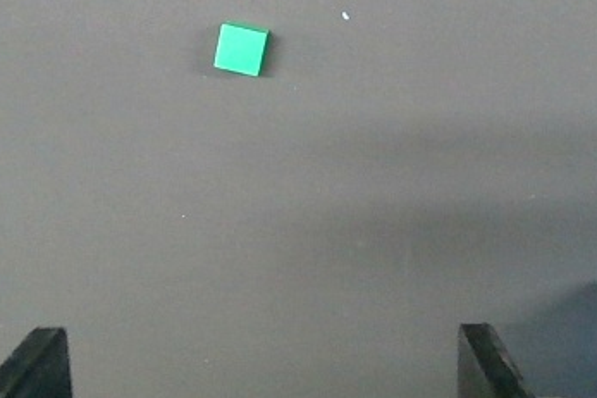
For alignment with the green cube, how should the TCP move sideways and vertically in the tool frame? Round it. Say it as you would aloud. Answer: five centimetres to the left and eight centimetres up
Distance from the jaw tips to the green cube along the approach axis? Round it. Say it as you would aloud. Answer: thirty-eight centimetres
